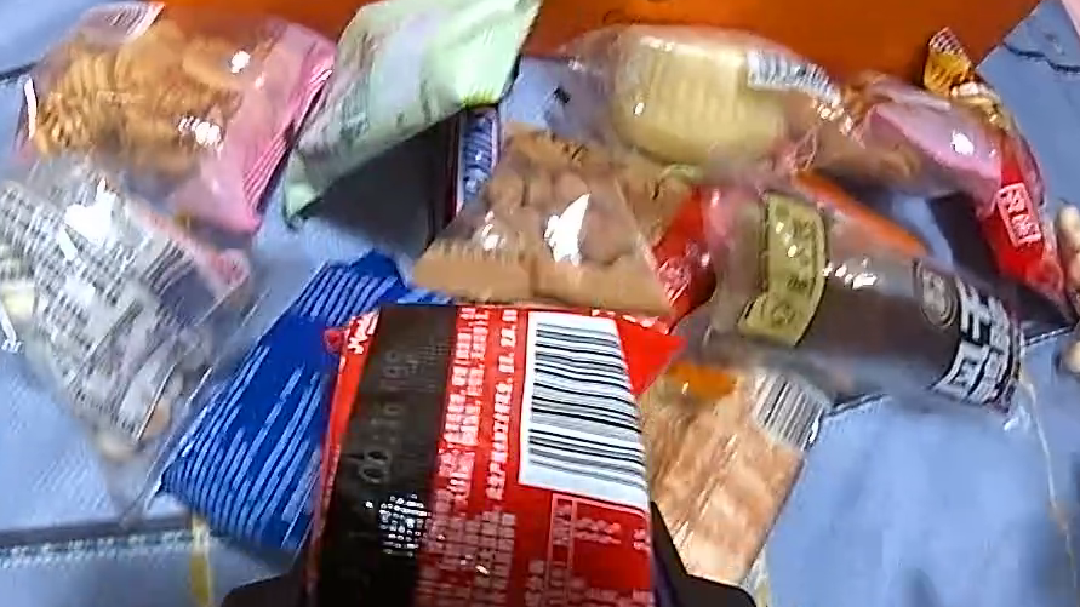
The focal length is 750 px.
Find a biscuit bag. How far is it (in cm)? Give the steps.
Pixel: (478, 560)
Opposite edges: (307, 563), (652, 563)
Apparent size = 652 − 307 = 345 px
Actual size ≈ 4.6 cm
Distance = focal length × actual size / apparent size = 750 × 4.6 / 345 = 10.0 cm
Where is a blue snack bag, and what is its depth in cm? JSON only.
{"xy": [241, 468], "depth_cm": 16.4}
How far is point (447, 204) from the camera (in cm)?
21.1
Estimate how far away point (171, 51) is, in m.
0.191
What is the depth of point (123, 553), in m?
0.178
